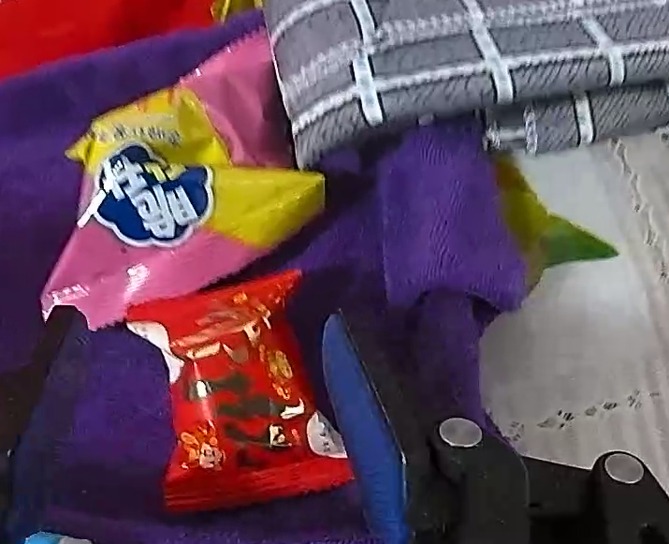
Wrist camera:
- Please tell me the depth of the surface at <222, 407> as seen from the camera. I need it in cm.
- Estimated at 15.1 cm.
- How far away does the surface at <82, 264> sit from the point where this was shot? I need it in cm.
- Estimated at 17.4 cm.
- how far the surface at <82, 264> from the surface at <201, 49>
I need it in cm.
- That's roughly 11.4 cm.
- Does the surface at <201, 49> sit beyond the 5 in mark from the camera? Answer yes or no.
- Yes.
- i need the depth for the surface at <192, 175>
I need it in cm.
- 17.0 cm, roughly.
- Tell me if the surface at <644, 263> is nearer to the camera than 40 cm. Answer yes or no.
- Yes.
